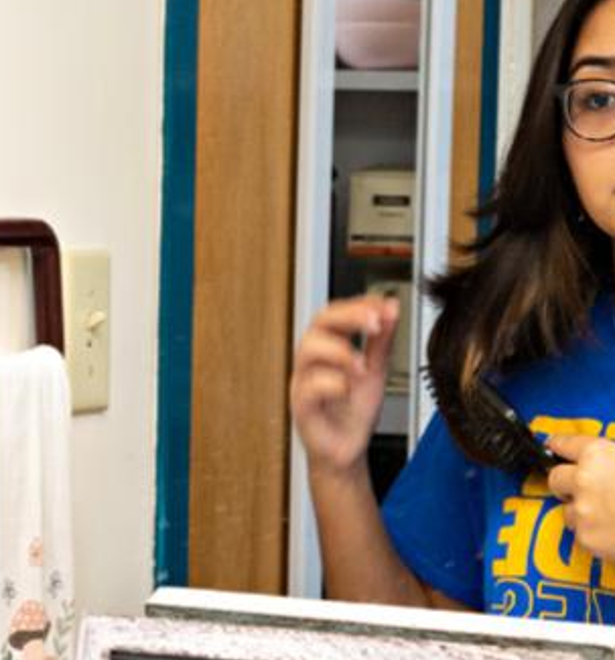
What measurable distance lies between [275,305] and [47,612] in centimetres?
24

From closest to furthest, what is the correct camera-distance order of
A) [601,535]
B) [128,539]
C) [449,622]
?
[449,622], [601,535], [128,539]

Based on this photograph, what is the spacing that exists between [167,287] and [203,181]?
0.08 meters

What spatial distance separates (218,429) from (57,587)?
15 cm

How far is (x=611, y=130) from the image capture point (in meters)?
1.28

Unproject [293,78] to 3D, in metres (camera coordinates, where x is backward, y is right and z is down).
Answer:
(-1.41, -0.01, -0.15)

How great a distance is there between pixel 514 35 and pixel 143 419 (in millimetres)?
365

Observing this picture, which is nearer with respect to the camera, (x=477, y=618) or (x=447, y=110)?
(x=477, y=618)

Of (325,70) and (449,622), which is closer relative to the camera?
(449,622)

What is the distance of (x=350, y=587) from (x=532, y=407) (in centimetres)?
15

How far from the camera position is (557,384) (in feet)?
4.27

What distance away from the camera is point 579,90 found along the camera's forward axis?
1.29m

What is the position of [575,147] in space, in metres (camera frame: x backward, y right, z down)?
(-1.29, 0.15, -0.10)

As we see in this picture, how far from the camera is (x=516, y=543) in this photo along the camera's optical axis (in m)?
1.25

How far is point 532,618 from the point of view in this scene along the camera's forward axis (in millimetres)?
1175

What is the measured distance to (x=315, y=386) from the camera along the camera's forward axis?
4.44 ft

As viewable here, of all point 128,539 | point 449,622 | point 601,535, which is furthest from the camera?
point 128,539

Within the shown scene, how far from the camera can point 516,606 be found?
1231 millimetres

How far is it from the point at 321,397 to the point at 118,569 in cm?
18

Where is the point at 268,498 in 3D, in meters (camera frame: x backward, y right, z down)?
(-1.41, -0.02, 0.11)

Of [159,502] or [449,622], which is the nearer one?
[449,622]

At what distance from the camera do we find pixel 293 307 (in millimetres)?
1392

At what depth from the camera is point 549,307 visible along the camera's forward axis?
1.29m
